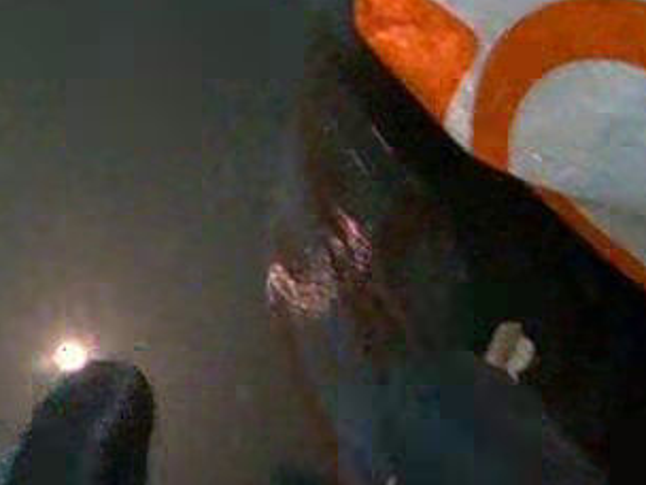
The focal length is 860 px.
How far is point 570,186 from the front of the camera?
0.184m

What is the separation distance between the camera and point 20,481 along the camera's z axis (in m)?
0.068

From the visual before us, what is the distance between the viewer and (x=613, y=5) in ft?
0.508

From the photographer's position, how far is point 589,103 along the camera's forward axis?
0.169 metres

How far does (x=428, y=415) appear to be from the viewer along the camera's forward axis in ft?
0.287

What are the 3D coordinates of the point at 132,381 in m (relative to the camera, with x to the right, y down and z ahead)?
(-0.021, 0.015, 0.092)

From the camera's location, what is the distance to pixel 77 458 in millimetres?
69

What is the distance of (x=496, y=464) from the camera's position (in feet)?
0.253

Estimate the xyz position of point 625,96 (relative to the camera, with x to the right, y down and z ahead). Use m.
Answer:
(0.053, -0.025, 0.163)

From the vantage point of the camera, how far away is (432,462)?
0.085 m

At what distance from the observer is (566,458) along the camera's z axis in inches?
3.17
